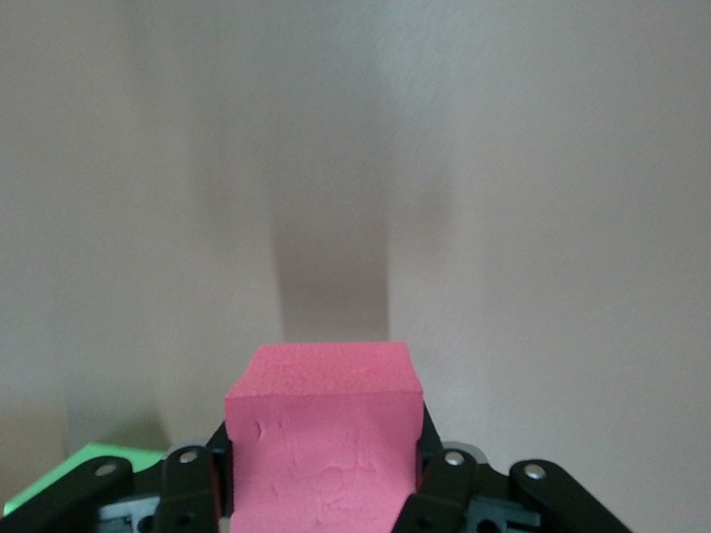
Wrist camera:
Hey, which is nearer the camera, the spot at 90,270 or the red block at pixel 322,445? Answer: red block at pixel 322,445
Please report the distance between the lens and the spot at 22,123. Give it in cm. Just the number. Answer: 25.8
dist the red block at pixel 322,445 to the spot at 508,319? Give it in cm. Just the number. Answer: 15.9
